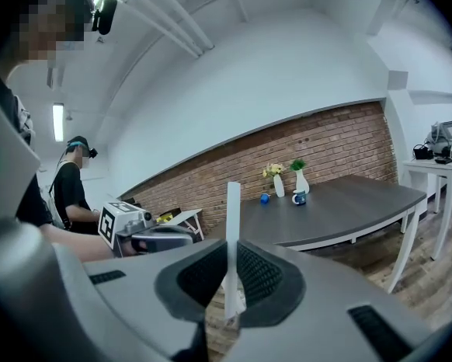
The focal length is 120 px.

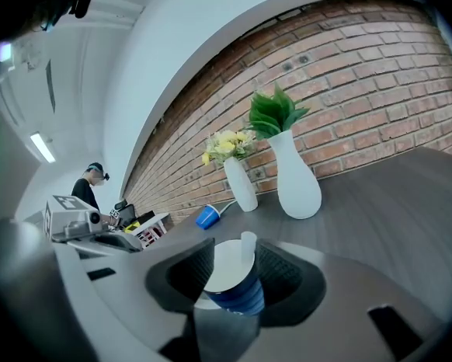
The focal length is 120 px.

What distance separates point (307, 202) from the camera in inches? 8.7
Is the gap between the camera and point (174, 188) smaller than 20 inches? No
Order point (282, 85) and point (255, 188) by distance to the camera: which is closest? point (282, 85)
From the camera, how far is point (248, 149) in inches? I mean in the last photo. 15.4
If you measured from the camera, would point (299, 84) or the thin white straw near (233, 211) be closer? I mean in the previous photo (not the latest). thin white straw near (233, 211)
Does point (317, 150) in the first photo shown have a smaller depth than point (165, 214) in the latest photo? Yes
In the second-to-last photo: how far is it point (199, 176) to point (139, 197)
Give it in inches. 72.1
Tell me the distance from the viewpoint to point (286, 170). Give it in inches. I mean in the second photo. 9.5
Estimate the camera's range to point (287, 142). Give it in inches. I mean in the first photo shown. 40.7
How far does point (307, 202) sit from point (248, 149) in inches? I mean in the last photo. 9.9
